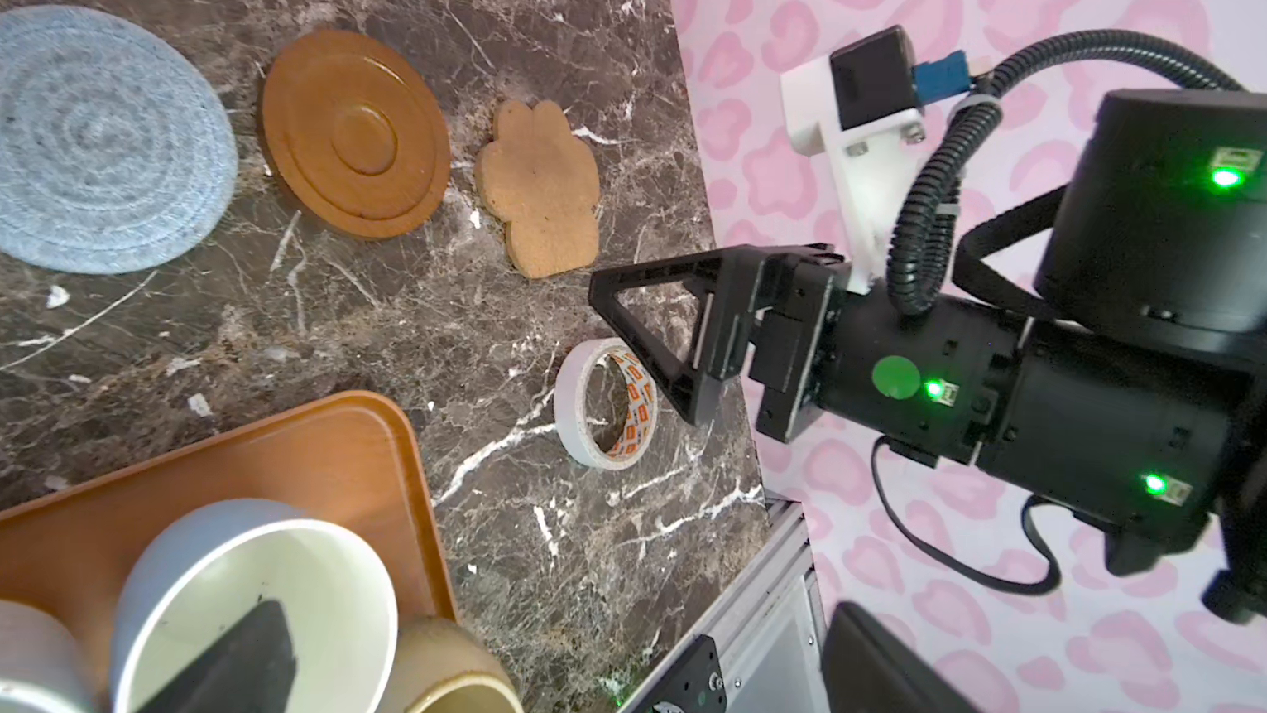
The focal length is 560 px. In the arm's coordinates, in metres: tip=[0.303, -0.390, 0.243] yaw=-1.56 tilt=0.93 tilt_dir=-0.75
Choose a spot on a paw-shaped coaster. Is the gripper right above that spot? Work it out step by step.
Paw-shaped coaster: pixel (536, 173)
Spot straight below the gripper: (281, 523)
Error right in the picture ≈ 0.189 m
Error up in the picture ≈ 0.193 m
Picture right, in the arm's axes = (cos(yaw), sin(yaw)) = (cos(-1.56), sin(-1.56)) = (0.011, -1.000)
Picture up, in the arm's axes = (-sin(yaw), cos(yaw)) = (1.000, 0.011)
Move = error right * picture right + error up * picture up = 0.189 * (0.011, -1.000) + 0.193 * (1.000, 0.011) = (0.195, -0.187) m
Target = tip + move = (0.303, -0.390) + (0.195, -0.187) = (0.498, -0.577) m
Distance to move = sqrt(0.195^2 + (-0.187)^2) = 0.270 m
Lined up (within 0.02 m)? 0.270 >= 0.02, so no
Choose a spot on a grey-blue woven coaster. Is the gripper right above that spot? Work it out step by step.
Grey-blue woven coaster: pixel (79, 145)
Spot straight below the gripper: (281, 523)
Error right in the picture ≈ -0.060 m
Error up in the picture ≈ 0.140 m
Picture right, in the arm's axes = (cos(yaw), sin(yaw)) = (cos(-1.56), sin(-1.56)) = (0.011, -1.000)
Picture up, in the arm's axes = (-sin(yaw), cos(yaw)) = (1.000, 0.011)
Move = error right * picture right + error up * picture up = -0.060 * (0.011, -1.000) + 0.140 * (1.000, 0.011) = (0.139, 0.062) m
Target = tip + move = (0.303, -0.390) + (0.139, 0.062) = (0.442, -0.328) m
Distance to move = sqrt(0.139^2 + 0.062^2) = 0.152 m
Lined up (within 0.02 m)? 0.152 >= 0.02, so no
